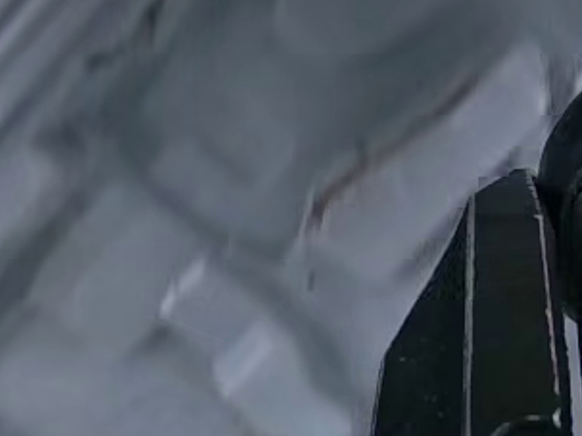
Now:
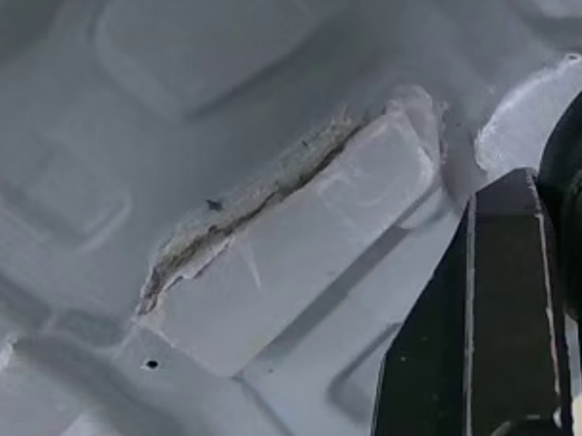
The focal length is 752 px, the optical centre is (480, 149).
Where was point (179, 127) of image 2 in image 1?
[336, 80]
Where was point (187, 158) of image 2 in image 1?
[341, 105]
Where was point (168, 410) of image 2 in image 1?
[322, 318]
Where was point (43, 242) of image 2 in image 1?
[227, 178]
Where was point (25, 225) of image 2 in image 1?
[214, 164]
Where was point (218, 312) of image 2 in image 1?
[364, 233]
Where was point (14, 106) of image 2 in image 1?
[209, 67]
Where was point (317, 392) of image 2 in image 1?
hidden
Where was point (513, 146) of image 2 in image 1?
out of view
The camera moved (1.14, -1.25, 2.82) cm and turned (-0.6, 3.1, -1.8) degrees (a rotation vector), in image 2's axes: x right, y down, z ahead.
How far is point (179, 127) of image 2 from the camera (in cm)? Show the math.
Same point in image 1: (336, 80)
Lens distortion: small
Without the rotation = (336, 80) rotated by (0.6, -3.1, 1.8) degrees = (296, 66)
Disparity in x = 296 - 179 = 117 px
Pixels from centre = 296 - 480 = -184 px
Depth = (focal length * move right - pixels from centre * move ahead) / disparity = (752 * 1.14 - (-184) * 2.82) / 117 = (857.28 - (-518.88)) / 117 = 1376.16 / 117 = 11.8 cm
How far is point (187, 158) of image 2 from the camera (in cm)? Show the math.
Same point in image 1: (341, 105)
Lens distortion: small
Without the rotation = (341, 105) rotated by (0.6, -3.1, 1.8) degrees = (300, 91)
Disparity in x = 300 - 187 = 113 px
Pixels from centre = 300 - 480 = -180 px
Depth = (focal length * move right - pixels from centre * move ahead) / disparity = (752 * 1.14 - (-180) * 2.82) / 113 = (857.28 - (-507.6)) / 113 = 1364.88 / 113 = 12.1 cm
